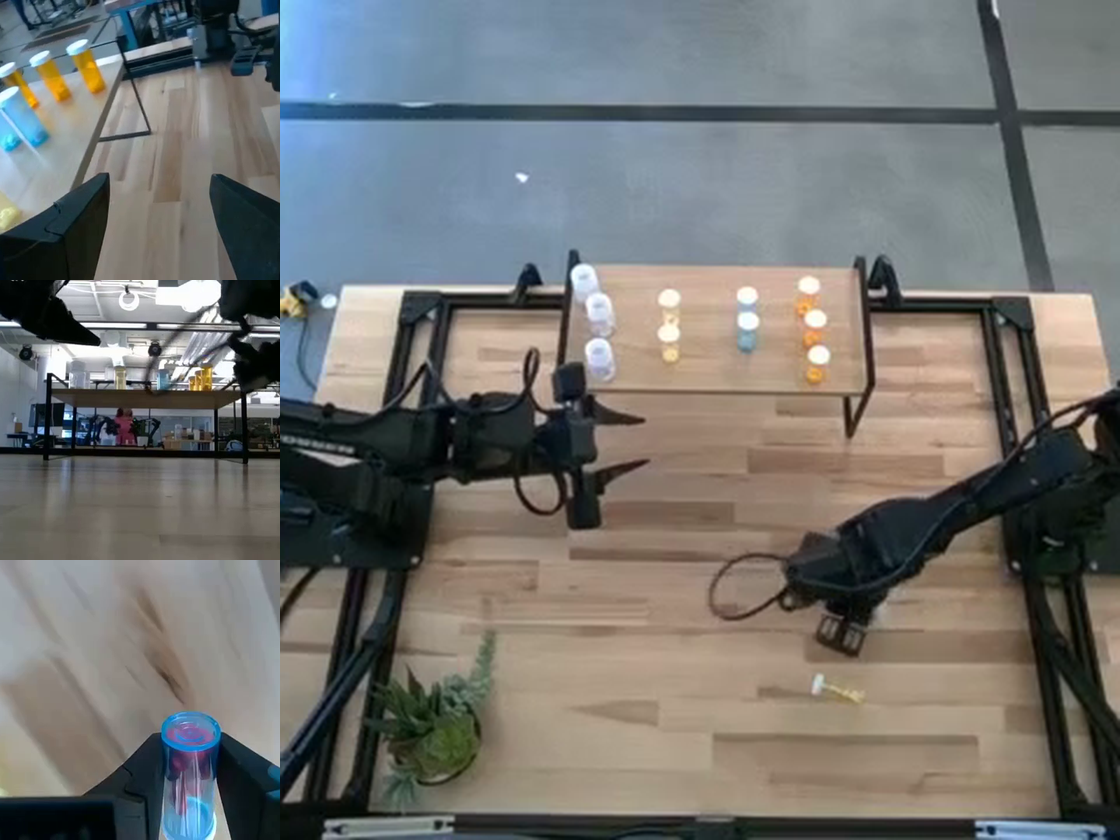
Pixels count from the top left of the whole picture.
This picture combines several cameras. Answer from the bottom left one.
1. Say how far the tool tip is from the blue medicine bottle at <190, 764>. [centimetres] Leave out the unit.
2.1
